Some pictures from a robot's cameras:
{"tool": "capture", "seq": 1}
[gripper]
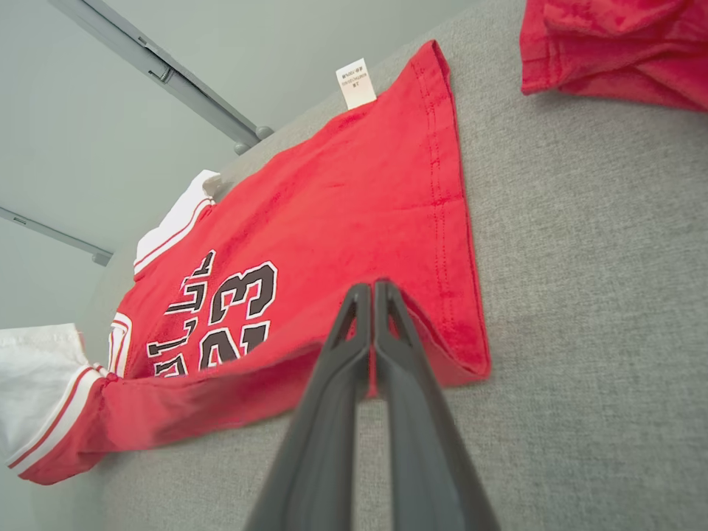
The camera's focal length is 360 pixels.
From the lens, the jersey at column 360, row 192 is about 23.7 cm away.
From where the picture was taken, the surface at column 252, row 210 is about 30.5 cm away.
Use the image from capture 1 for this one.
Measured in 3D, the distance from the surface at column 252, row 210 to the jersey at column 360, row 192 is 11.1 cm.
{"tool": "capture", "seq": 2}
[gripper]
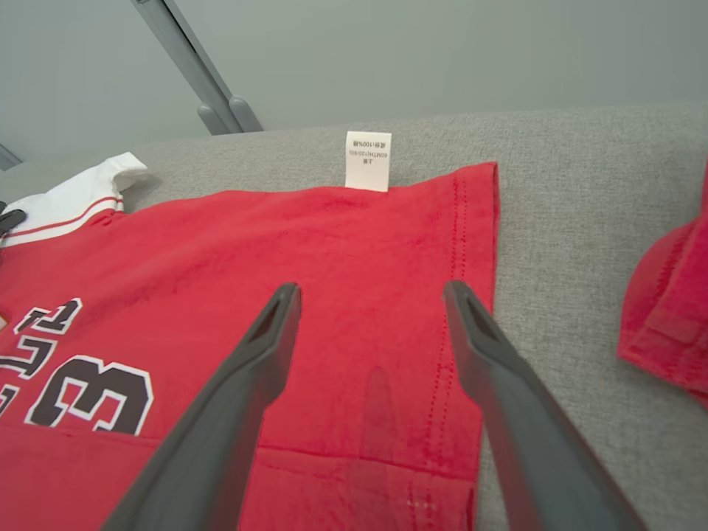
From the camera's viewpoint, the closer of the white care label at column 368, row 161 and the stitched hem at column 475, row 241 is the stitched hem.
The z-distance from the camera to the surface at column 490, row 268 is 15.0 cm.
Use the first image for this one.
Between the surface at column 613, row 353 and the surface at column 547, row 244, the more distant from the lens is the surface at column 547, row 244.
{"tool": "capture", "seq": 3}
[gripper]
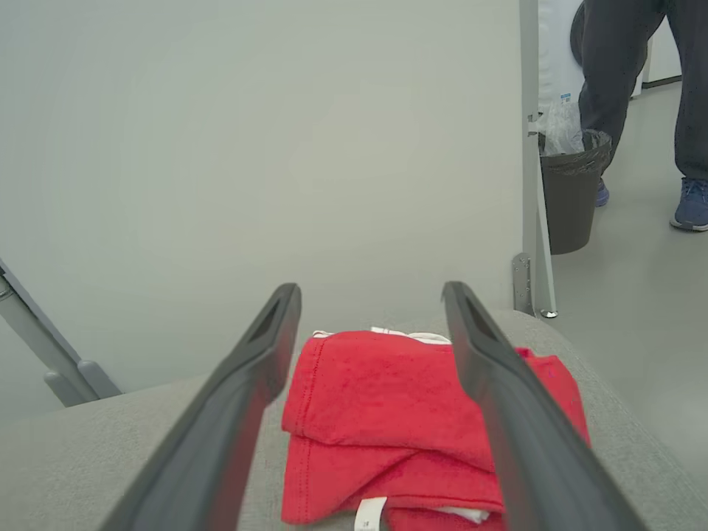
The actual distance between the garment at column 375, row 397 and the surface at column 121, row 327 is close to 65.3 cm.
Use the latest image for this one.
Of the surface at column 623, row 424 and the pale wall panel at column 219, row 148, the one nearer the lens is the surface at column 623, row 424.
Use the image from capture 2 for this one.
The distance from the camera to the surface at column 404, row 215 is 17.9 cm.
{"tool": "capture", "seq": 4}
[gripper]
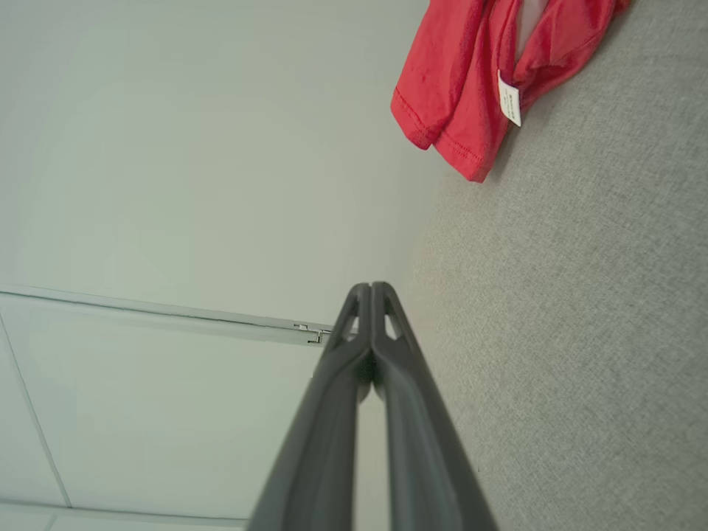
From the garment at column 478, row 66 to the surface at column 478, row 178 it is 6.9 cm.
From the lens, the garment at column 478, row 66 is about 21.9 cm away.
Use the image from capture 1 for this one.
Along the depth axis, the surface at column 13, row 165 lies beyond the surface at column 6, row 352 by 63.7 cm.
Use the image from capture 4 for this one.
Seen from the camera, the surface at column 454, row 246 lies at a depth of 28.4 cm.
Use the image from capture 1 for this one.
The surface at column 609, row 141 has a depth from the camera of 15.0 cm.
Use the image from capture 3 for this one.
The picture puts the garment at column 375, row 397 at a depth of 25.5 cm.
